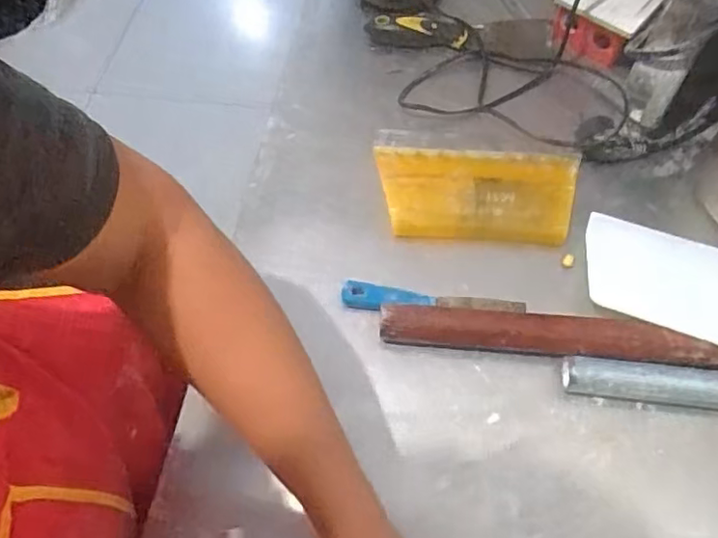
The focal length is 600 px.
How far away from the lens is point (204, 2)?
1.63m

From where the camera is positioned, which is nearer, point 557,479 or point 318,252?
point 557,479

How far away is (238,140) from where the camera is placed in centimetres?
157.0

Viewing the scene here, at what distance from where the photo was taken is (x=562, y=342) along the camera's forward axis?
18.10 inches

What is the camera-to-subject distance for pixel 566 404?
1.522 feet

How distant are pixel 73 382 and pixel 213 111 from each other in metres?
1.22

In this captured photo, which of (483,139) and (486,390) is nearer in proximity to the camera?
(486,390)

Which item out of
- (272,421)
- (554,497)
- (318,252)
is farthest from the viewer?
(318,252)

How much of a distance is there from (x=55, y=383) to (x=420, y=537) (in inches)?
10.74

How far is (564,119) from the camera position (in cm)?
55.5

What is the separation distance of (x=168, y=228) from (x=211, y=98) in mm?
1302

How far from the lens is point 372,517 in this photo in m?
0.34

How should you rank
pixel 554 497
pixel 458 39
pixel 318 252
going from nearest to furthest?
1. pixel 554 497
2. pixel 318 252
3. pixel 458 39

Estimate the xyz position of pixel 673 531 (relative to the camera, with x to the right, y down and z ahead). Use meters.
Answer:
(0.210, 0.173, 0.421)

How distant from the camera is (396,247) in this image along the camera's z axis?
1.712 feet

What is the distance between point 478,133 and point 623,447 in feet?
0.97

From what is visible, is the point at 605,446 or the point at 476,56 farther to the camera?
the point at 476,56

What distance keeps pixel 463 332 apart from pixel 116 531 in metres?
0.29

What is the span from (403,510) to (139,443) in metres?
0.21

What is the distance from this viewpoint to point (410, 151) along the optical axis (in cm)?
56.4

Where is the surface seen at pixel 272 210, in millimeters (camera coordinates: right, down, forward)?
(-80, -56, 549)

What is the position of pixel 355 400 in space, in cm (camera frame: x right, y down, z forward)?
(-0.3, 9.9, 47.2)

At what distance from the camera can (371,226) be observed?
0.53 metres
